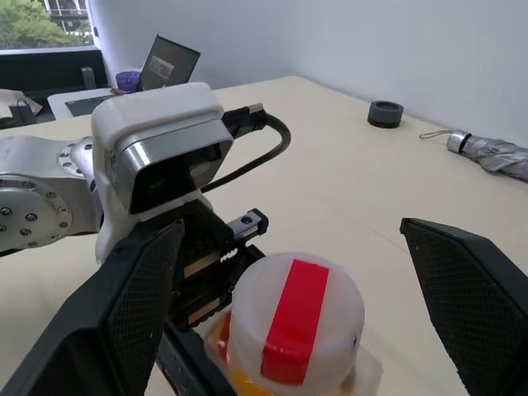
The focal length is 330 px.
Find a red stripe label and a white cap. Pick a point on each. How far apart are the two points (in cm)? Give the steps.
Red stripe label: at (290, 340), depth ≈ 9.9 cm
White cap: at (298, 313), depth ≈ 10.6 cm
Offset across the image ≈ 0.6 cm
Depth offset = 10.6 - 9.9 = 0.7 cm
Straight-line distance = √(offset across the image² + depth offset²) = √(0.6² + 0.7²) = 0.9 cm
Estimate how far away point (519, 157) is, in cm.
48.2
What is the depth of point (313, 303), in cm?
11.0
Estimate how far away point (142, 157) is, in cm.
11.1
